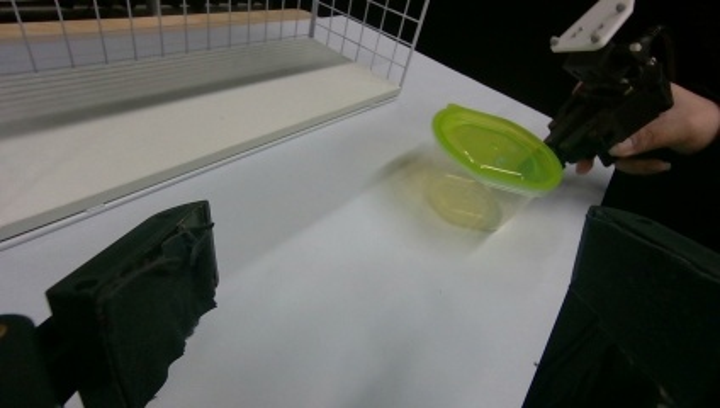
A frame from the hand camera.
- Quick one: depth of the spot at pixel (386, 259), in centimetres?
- ~25.2 cm
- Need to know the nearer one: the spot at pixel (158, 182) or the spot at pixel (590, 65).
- The spot at pixel (158, 182)
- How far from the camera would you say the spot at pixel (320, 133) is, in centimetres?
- ~35.1 cm
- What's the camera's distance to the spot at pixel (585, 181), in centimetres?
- ~41.0 cm
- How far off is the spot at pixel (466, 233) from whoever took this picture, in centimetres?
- ~29.3 cm
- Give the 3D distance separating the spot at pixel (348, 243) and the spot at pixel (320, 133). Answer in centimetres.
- ~13.8 cm
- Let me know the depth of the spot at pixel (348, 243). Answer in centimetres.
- ~25.5 cm
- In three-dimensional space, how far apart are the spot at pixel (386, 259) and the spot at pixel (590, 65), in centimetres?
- ~22.9 cm
